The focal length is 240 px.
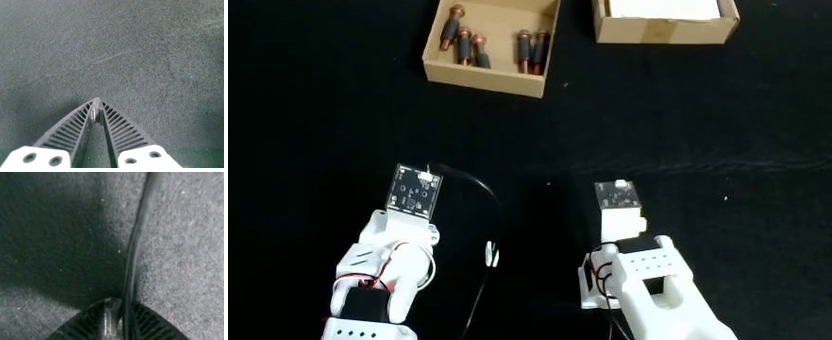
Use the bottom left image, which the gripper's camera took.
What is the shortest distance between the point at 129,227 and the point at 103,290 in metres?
0.037

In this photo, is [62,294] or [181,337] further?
[62,294]

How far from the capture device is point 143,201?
104mm

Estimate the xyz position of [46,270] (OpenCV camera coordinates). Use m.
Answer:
(-0.032, 0.007, 0.124)

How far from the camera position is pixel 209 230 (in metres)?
0.109

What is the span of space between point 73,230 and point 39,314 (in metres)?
0.055

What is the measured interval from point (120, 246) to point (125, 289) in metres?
0.024

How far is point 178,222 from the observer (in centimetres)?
10.9

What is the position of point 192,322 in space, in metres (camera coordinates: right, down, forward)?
(0.047, 0.039, 0.137)

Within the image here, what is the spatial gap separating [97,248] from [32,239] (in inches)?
1.15

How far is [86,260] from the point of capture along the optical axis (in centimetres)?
12.0

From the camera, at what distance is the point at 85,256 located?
0.119 metres

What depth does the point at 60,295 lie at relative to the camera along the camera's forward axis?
13.1 cm

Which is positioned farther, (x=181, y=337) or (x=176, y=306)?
(x=176, y=306)

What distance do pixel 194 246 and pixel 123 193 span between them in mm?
42

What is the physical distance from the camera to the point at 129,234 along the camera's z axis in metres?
0.112

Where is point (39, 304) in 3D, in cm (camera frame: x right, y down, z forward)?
(-3.8, 2.6, 13.5)

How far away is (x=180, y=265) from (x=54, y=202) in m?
0.066

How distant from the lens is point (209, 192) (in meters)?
0.101

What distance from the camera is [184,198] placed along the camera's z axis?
10.3cm
